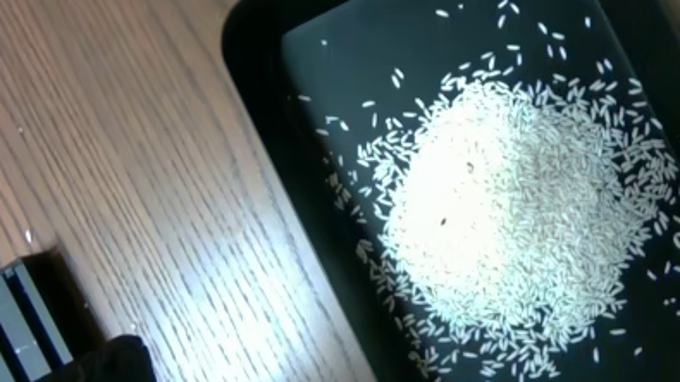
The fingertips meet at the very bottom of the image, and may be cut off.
Q: Compute the x-y correction (end-effector frame, no approach) needed to point the gripper at the black tray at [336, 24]. (in meters) Use signs: + is right and down.
A: -0.039, -0.011
Q: How far forward must the end effector still travel before its fingertips draw even with the black tray (meters)?
A: 0.220
